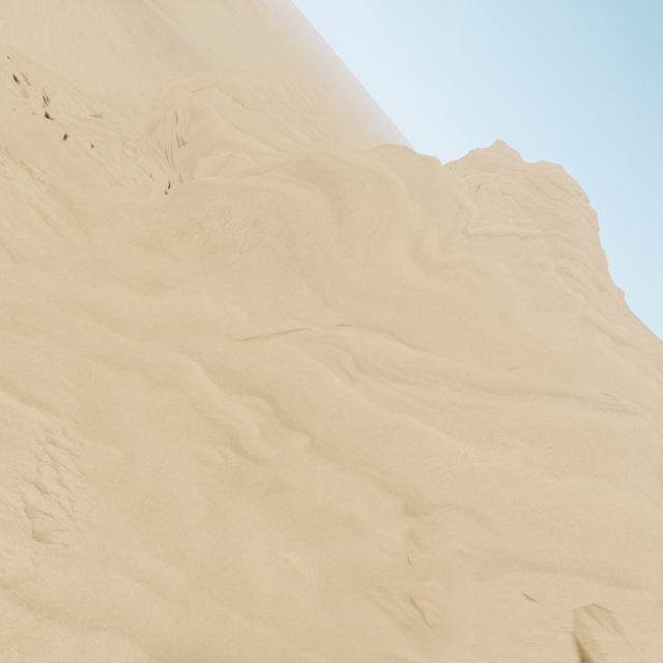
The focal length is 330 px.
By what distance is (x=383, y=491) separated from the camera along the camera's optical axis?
7.04 m

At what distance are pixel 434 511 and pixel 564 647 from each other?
180 inches

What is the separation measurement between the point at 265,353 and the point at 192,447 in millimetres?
2245

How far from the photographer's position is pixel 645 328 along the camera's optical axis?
47.6ft

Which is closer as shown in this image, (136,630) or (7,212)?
(136,630)

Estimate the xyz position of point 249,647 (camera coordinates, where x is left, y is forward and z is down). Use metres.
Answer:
(1.47, 5.92, 5.65)

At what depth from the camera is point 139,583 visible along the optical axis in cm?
534

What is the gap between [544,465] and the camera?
7008 millimetres

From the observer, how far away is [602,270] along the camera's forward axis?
14.8m

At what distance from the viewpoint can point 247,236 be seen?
7.20 m

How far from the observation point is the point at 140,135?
16094 mm

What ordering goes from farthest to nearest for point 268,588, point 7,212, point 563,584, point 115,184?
point 115,184
point 7,212
point 563,584
point 268,588

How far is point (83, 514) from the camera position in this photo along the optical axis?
17.9 ft

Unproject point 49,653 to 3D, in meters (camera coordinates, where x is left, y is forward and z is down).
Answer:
(3.93, 4.61, 4.47)

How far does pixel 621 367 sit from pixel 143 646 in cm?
1159

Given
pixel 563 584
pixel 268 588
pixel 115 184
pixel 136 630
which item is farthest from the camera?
pixel 115 184

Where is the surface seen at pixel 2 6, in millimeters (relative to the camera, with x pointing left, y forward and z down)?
(30014, 30250, -29636)

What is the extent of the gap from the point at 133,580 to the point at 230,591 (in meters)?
1.65

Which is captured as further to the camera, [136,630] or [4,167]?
[4,167]

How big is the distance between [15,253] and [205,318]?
8.83m

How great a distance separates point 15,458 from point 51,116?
16.6 m

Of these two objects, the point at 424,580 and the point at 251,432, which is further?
the point at 424,580

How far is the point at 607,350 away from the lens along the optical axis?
335 inches
